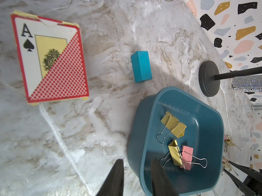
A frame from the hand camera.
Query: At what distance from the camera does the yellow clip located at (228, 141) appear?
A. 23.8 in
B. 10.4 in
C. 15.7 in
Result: C.
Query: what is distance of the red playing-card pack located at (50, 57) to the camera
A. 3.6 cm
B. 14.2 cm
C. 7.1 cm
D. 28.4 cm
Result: B.
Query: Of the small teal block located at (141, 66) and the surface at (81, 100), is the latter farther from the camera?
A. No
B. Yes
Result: A.
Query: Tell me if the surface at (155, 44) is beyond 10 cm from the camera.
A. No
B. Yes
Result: B.
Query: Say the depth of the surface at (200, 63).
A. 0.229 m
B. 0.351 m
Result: B.
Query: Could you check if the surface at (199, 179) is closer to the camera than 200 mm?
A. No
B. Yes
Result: A.
